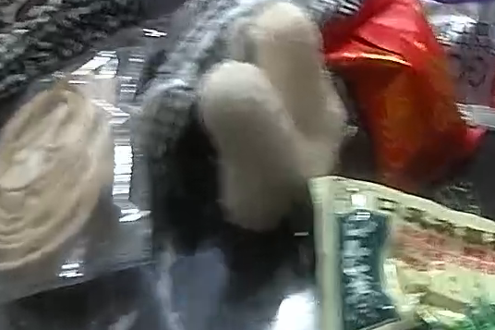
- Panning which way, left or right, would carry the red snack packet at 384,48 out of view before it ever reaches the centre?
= left
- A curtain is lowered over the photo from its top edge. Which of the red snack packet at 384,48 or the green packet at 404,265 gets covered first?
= the red snack packet
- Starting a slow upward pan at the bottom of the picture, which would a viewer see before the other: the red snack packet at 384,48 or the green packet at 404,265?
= the green packet
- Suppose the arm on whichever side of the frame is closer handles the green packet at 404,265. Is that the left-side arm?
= no
